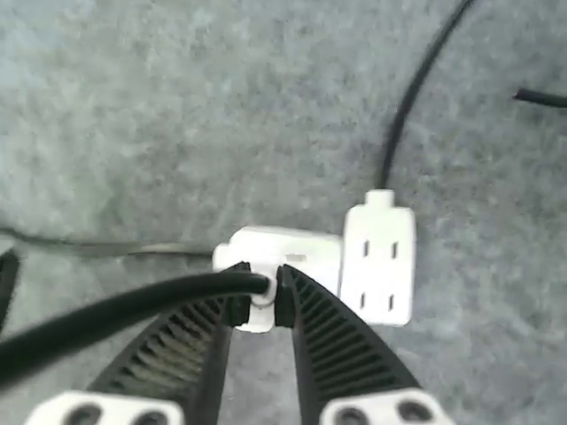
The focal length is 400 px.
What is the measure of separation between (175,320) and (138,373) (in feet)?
0.062

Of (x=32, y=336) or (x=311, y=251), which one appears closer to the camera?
(x=32, y=336)

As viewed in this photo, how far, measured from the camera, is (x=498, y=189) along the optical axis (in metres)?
0.184

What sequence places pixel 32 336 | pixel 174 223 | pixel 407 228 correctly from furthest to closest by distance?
pixel 174 223 > pixel 407 228 > pixel 32 336

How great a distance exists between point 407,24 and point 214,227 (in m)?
0.131

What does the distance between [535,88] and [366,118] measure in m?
0.076

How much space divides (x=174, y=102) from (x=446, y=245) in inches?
5.77

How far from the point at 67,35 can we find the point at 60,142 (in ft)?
0.172

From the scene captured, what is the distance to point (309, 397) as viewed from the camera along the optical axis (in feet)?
0.276

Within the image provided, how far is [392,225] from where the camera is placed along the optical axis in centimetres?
17.1

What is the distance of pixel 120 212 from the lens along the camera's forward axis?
7.84 inches

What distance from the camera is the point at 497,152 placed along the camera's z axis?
0.184 metres

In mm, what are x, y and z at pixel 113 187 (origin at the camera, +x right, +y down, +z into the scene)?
(-89, -13, 199)

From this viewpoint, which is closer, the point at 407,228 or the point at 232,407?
the point at 407,228

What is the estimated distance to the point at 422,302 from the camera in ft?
0.622

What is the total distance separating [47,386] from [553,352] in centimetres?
25.2

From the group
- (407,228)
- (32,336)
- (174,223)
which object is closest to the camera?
(32,336)

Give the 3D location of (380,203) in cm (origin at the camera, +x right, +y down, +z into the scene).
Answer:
(3.8, -0.4, 17.6)

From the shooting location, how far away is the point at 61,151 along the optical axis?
0.200 metres

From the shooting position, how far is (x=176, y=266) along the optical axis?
0.198 m

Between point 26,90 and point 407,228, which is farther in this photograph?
point 26,90

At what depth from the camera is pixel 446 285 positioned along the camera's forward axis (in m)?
0.188

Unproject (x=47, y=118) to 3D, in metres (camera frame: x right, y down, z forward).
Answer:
(-0.122, -0.047, 0.200)
